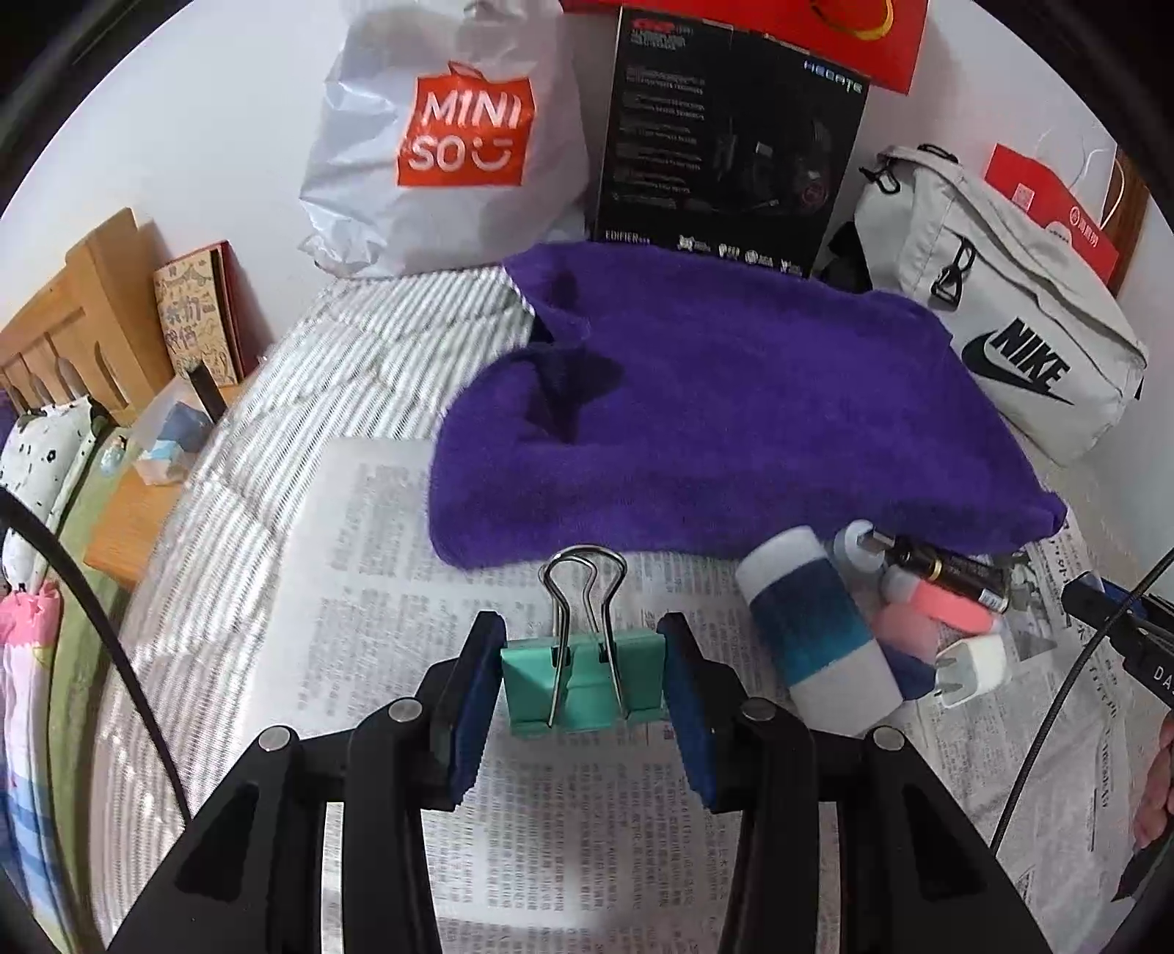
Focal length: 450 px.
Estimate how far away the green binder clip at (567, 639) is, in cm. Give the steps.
Physical span ≈ 3.6 cm
Endpoints: (507, 644), (653, 632)
Apparent span = √((653 − 507)² + (644 − 632)²) = 146 px
Depth = focal length × physical span ÷ apparent span = 450 × 3.6 ÷ 146 = 11.1 cm
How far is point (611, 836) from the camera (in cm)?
11.3
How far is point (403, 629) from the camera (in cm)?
15.0
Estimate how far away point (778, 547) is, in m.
0.145
